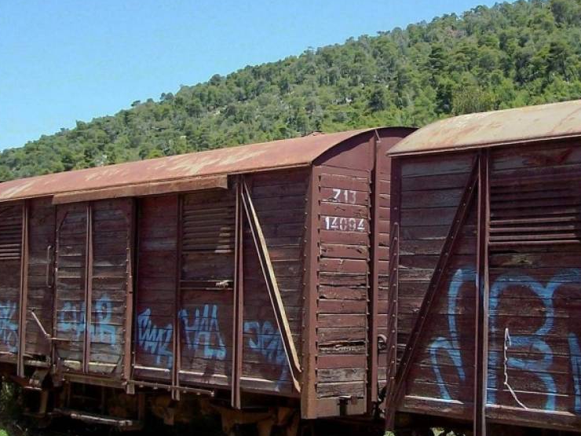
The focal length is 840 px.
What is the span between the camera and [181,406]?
1013 cm

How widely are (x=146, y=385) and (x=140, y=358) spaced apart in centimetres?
37

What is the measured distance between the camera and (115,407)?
37.0ft

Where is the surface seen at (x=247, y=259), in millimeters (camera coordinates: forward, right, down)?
(8954, -448, 441)

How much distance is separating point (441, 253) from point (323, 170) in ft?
5.76

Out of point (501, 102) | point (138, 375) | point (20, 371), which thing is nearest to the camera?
point (138, 375)

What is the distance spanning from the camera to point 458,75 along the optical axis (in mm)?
67319

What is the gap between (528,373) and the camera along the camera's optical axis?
638cm

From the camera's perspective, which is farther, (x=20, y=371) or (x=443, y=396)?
(x=20, y=371)

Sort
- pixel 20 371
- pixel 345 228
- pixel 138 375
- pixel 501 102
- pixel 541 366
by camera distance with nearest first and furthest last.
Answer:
pixel 541 366, pixel 345 228, pixel 138 375, pixel 20 371, pixel 501 102

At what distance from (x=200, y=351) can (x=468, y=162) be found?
4.00 m

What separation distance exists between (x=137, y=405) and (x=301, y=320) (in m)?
3.67

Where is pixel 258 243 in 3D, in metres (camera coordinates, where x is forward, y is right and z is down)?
(8.77, -0.33, 0.27)

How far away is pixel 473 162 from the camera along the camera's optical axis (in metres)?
6.93

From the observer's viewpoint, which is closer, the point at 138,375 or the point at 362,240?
the point at 362,240

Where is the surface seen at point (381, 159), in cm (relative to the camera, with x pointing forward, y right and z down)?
(881, 95, -61)

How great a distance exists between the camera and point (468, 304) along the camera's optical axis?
269 inches

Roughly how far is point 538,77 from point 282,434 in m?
57.3

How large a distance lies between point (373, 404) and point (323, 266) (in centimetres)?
154

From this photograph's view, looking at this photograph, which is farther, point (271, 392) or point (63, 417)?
point (63, 417)

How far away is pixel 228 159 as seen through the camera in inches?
380

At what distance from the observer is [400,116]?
55531 millimetres

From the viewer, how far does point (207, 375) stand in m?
9.26
